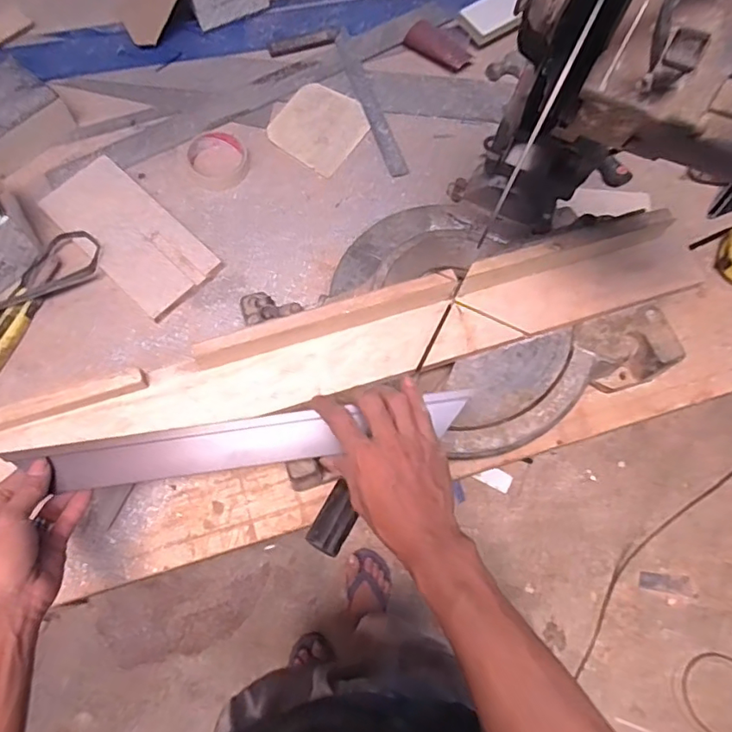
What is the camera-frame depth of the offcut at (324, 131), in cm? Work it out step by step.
Opposite edges: (348, 95), (296, 160)
True span across the view ≈ 12.4 cm
Span in pixels = √((348 − 296)² + (160 − 95)²) = 83 px
Focal length ≈ 540 px
Distance = focal length × true span ÷ span in pixels = 540 × 12.4 ÷ 83 = 80.7 cm
